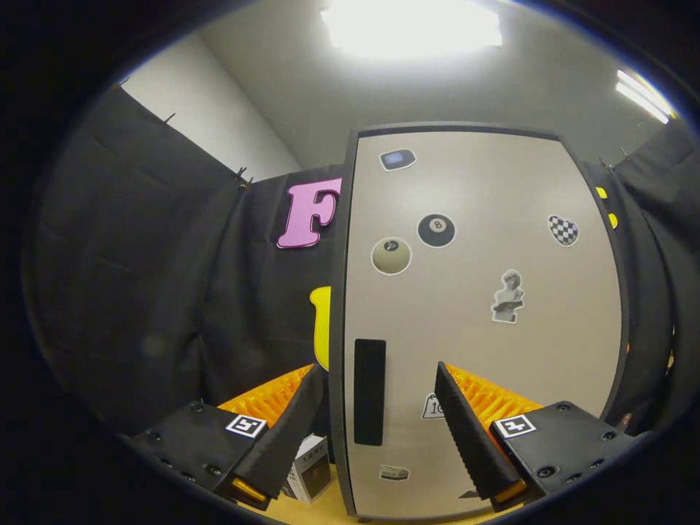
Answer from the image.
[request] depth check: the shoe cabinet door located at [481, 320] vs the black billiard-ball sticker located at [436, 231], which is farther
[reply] Of the shoe cabinet door located at [481, 320] and the black billiard-ball sticker located at [436, 231], the more distant from the viewpoint is the black billiard-ball sticker.
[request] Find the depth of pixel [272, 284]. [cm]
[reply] Seen from the camera, pixel [272, 284] lies at a depth of 76.2 cm.
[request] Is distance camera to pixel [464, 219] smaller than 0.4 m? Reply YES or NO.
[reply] YES.
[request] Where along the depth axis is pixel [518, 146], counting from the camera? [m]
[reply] The distance from the camera to pixel [518, 146] is 0.229 m.
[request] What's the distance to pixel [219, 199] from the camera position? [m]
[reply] Seen from the camera, pixel [219, 199] lies at a depth of 0.950 m.
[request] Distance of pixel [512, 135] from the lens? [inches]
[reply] In this image, the depth of pixel [512, 135] is roughly 9.3 in.
